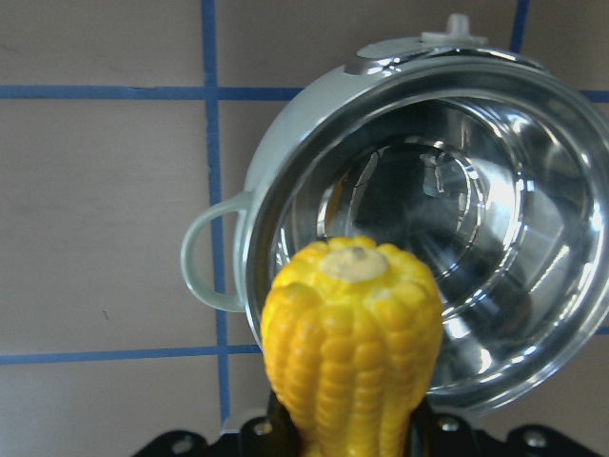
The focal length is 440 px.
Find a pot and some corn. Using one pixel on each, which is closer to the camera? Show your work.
Pot: at (439, 147), depth ≈ 34.0 cm
Corn: at (352, 323), depth ≈ 10.6 cm
Compare the depths: 10.6 < 34.0
Answer: corn
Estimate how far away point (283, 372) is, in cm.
11.6
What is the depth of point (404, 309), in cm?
10.8
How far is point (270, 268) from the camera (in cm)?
25.9
